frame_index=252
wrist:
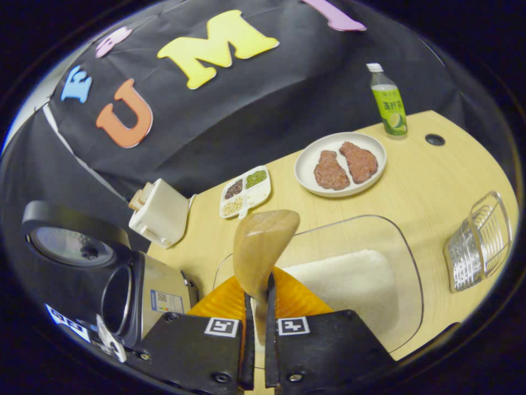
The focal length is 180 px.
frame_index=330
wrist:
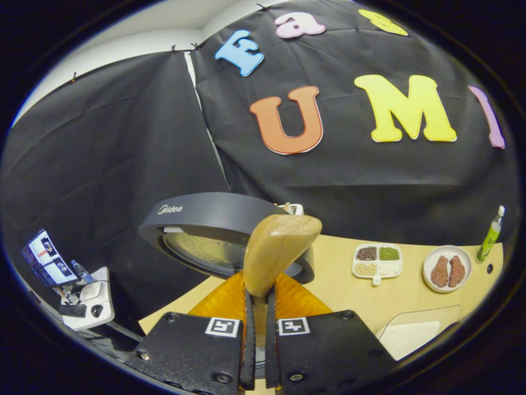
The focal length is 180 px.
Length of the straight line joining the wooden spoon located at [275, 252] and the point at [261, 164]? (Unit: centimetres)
Approximately 67.6 cm.
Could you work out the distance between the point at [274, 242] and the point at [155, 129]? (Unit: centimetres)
About 107.6 cm, straight-line.
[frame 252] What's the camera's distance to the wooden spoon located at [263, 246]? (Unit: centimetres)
Maybe 8.3 cm.
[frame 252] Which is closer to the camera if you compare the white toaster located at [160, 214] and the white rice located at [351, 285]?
That would be the white rice.
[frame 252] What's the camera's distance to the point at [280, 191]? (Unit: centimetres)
41.0 cm.
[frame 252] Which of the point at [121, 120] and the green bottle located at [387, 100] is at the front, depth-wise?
The green bottle located at [387, 100] is nearer the lens.
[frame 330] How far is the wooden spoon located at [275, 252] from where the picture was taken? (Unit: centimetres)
Its depth is about 8.4 cm.
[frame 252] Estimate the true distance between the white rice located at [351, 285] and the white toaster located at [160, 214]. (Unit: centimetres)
The distance is about 47.6 cm.
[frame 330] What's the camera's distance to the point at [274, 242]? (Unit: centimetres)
It's 8.1 cm away.
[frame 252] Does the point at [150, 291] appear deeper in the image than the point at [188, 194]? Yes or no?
no
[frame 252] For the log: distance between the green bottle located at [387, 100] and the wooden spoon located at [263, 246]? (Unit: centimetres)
Just about 38.4 cm.
